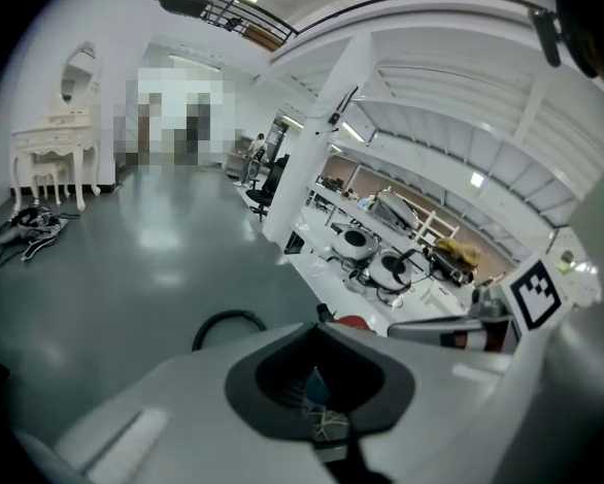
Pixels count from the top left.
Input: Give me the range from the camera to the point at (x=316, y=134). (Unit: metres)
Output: 1.123 m.
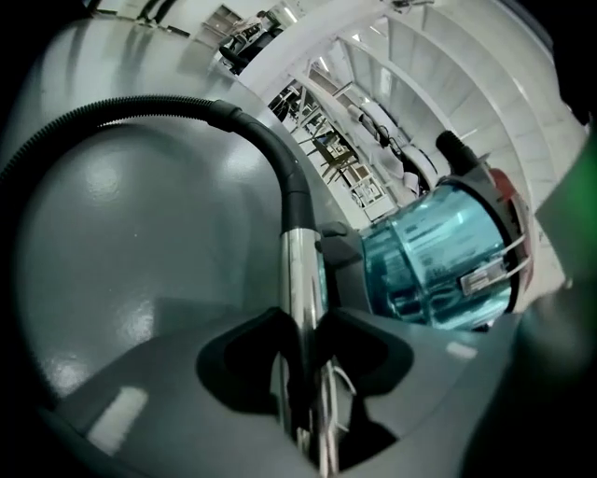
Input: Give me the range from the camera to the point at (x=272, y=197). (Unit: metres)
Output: 0.285 m.
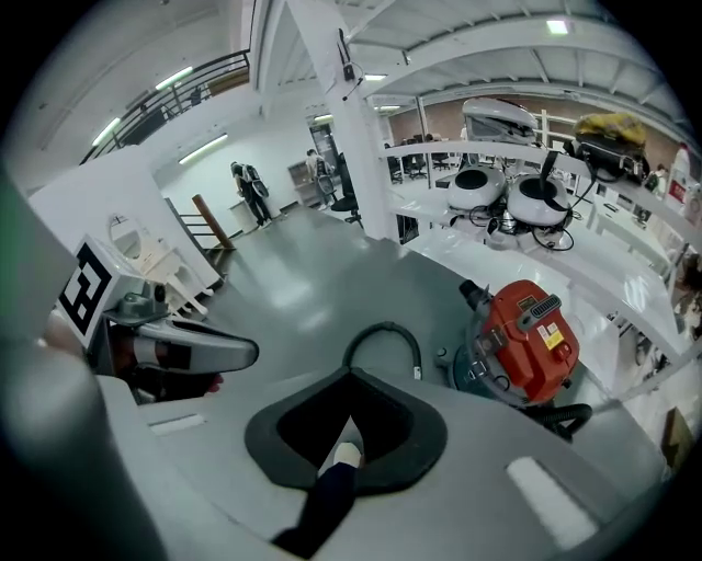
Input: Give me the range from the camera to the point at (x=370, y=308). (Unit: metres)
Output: 0.953 m.
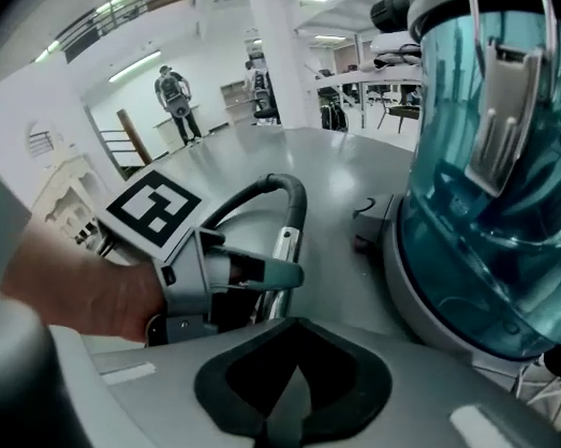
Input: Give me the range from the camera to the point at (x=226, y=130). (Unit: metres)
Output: 2.948 m.
